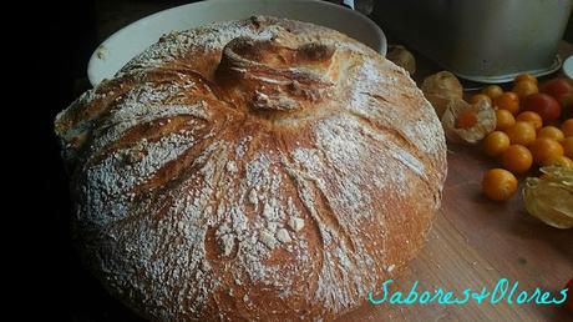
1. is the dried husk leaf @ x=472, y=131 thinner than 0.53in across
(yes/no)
No
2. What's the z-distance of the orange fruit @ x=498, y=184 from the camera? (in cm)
The depth is 46.4cm.
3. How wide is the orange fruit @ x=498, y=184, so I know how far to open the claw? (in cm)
Maybe 1.9cm.
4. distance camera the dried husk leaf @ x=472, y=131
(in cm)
The camera is 50.0cm from the dried husk leaf @ x=472, y=131.
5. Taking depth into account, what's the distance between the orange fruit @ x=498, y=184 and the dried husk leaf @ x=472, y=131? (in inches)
Just about 1.8in.
